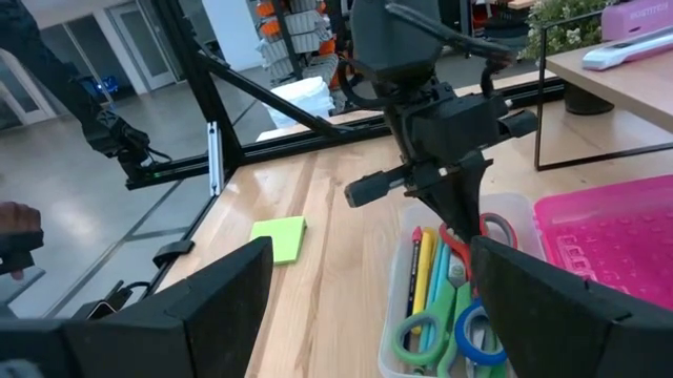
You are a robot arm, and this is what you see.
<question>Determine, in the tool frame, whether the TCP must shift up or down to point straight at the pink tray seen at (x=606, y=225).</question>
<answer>down</answer>
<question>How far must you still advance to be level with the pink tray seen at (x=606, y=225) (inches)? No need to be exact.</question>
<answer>~8 inches</answer>
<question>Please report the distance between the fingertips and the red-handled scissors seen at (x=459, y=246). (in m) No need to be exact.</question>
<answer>~0.26 metres</answer>
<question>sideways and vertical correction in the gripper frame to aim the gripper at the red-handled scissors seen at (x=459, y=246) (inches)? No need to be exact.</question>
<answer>right 4 inches, down 5 inches</answer>
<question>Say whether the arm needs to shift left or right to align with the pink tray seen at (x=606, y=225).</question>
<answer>right</answer>
